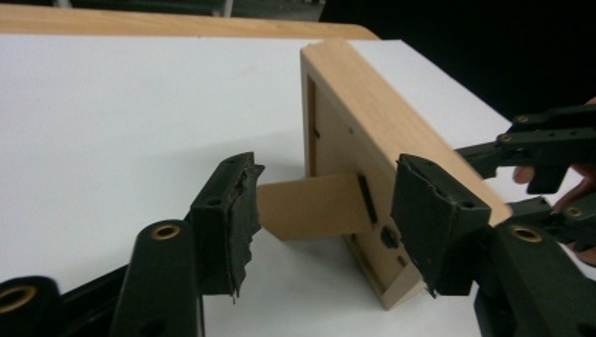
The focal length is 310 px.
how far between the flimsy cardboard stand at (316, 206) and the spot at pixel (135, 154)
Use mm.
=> about 136 mm
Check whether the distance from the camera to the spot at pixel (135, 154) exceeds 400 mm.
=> no
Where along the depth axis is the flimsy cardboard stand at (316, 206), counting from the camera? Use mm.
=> about 184 mm
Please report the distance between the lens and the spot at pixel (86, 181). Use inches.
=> about 7.6 in
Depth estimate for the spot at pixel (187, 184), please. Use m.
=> about 0.215 m
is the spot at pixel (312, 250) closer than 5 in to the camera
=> no
